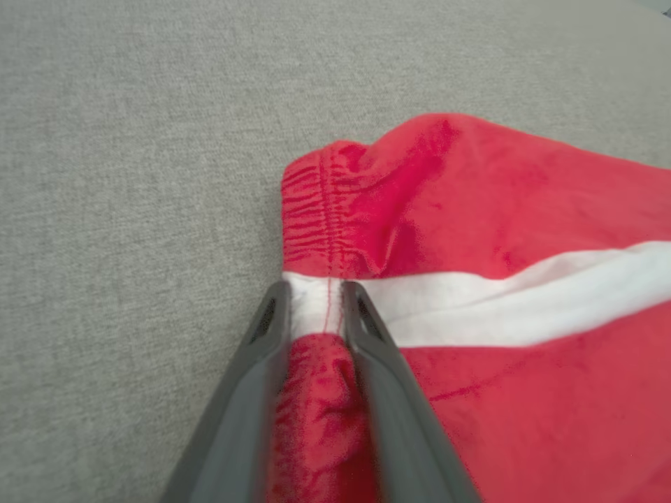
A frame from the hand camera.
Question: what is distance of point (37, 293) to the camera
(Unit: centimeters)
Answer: 9.7cm

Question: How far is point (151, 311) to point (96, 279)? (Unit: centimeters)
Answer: 2.0cm

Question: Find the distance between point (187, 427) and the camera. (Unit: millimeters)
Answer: 94mm

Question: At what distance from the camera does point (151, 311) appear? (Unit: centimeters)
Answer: 10.3cm

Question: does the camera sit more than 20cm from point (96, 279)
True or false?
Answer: false

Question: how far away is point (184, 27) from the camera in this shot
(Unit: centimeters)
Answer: 16.6cm

